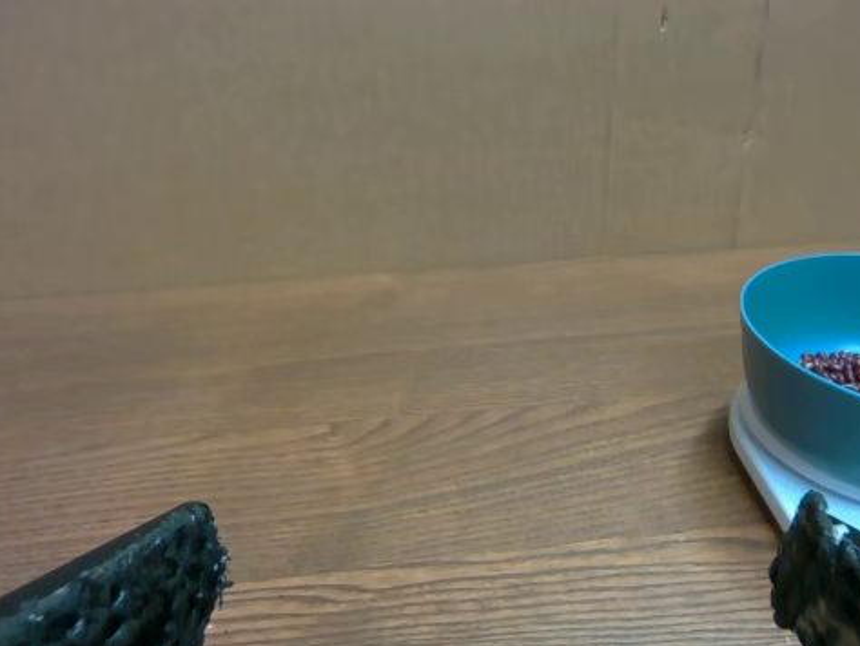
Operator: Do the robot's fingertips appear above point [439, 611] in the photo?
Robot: yes
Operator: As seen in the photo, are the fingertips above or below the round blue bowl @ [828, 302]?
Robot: below
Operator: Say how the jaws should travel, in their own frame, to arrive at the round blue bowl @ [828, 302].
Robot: right by 201mm / down by 75mm / forward by 269mm
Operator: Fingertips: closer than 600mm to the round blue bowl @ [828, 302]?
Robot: yes
